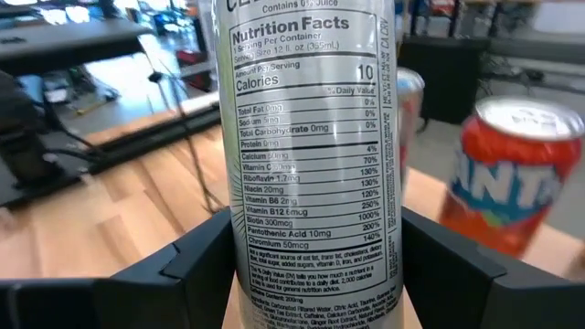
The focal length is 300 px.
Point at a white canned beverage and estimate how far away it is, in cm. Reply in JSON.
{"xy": [307, 51], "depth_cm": 7.2}
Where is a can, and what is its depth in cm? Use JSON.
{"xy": [518, 153], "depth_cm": 17.3}
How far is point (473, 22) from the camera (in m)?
2.506
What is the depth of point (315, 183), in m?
0.074
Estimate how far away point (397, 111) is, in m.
0.088
